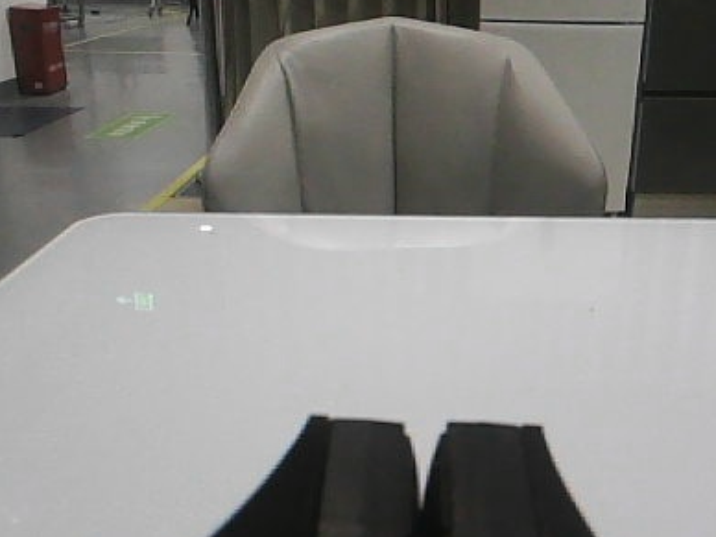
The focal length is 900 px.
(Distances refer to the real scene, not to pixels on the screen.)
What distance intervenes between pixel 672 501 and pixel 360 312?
305mm

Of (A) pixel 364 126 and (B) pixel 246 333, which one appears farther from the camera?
(A) pixel 364 126

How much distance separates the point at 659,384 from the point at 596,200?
0.550 meters

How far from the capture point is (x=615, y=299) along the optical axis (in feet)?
2.293

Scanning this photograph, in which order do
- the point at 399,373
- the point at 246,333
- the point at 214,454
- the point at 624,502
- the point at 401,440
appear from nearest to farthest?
the point at 401,440
the point at 624,502
the point at 214,454
the point at 399,373
the point at 246,333

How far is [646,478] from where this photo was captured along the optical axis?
1.502 feet

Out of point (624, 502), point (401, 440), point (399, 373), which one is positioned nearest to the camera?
point (401, 440)

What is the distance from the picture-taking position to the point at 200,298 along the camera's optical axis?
28.52 inches

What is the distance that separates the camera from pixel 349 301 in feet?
2.325

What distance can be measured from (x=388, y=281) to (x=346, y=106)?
48.2 centimetres

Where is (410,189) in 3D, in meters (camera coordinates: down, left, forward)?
(-0.106, -0.070, 1.202)

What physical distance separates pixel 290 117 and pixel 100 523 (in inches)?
30.86

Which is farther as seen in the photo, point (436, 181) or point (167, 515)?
point (436, 181)

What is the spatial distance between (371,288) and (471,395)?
20.2cm

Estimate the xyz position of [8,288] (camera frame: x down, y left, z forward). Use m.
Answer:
(0.017, 0.277, 0.750)

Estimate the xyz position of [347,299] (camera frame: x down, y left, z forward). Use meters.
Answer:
(0.025, 0.008, 0.713)

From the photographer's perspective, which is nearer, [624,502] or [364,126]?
[624,502]

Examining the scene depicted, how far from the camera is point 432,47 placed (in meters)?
1.187

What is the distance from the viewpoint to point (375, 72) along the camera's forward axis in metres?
1.190

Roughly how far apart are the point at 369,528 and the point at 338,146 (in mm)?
1104

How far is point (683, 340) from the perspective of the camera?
62.3 centimetres

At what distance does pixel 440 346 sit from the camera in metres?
0.624

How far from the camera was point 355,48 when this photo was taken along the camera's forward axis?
1.187 meters
